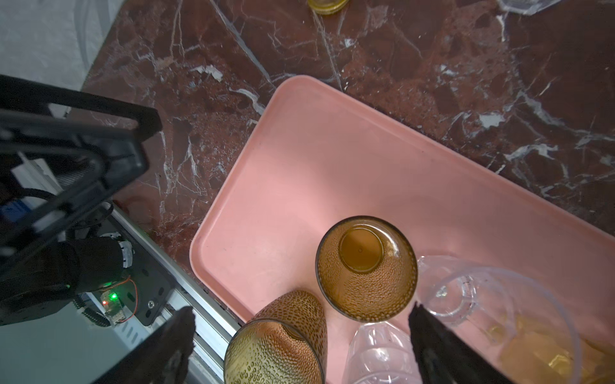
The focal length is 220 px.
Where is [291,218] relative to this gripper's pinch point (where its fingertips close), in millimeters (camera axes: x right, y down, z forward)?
(-8, -23, 167)

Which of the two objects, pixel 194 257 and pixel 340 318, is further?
pixel 194 257

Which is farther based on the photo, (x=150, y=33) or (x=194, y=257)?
(x=150, y=33)

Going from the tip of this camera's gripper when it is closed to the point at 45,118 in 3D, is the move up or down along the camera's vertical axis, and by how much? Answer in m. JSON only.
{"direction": "up", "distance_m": 0.073}

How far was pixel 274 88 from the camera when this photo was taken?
281 millimetres

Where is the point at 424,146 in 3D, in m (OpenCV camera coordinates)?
(0.132, -0.047, 0.229)

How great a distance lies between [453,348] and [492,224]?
0.201 metres

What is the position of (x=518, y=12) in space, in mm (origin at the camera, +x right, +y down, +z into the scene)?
(223, -172, 221)

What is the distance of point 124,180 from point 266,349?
208 mm

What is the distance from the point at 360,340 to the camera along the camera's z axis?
0.765ft

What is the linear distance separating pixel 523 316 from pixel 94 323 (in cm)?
53.6

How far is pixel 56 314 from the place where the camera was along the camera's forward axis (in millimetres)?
344

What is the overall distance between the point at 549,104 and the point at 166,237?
0.462m

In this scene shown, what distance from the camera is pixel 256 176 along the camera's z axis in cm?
27.5

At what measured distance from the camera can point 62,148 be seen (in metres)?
0.070

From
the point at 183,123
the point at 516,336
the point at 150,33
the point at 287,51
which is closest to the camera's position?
the point at 516,336

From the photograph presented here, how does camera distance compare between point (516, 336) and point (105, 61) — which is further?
point (105, 61)

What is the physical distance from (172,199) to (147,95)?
159mm

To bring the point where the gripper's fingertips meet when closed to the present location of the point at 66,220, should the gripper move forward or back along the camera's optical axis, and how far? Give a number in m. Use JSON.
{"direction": "back", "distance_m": 0.018}

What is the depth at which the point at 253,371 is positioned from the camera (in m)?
0.192

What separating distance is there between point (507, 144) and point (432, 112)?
0.248ft

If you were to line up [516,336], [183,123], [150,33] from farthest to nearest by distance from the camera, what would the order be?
1. [150,33]
2. [183,123]
3. [516,336]

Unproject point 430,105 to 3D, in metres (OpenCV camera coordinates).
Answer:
(0.143, -0.090, 0.236)

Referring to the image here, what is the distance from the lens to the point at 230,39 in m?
0.302

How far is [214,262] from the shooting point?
0.926ft

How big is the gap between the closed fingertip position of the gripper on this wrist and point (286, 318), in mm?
79

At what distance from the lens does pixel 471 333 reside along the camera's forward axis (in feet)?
0.689
